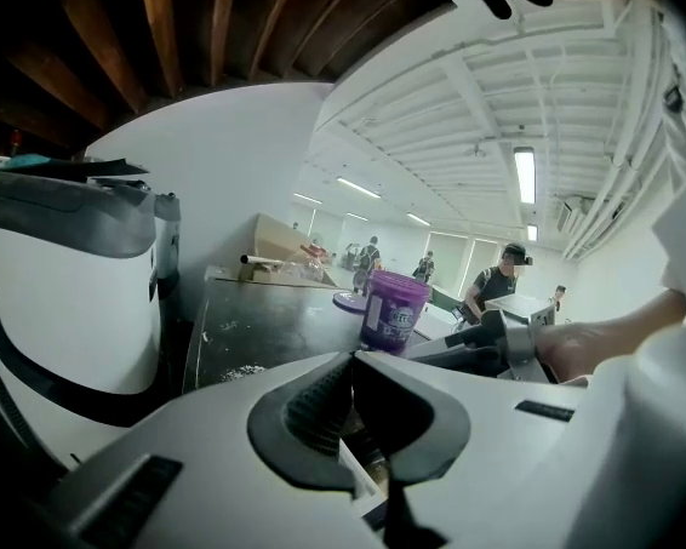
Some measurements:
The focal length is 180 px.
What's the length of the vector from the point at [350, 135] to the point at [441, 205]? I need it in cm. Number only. 288
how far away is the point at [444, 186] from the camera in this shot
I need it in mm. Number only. 3012
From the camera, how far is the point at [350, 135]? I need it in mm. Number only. 2162
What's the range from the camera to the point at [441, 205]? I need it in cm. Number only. 389
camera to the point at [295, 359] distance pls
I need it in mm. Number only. 308
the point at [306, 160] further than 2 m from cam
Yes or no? yes
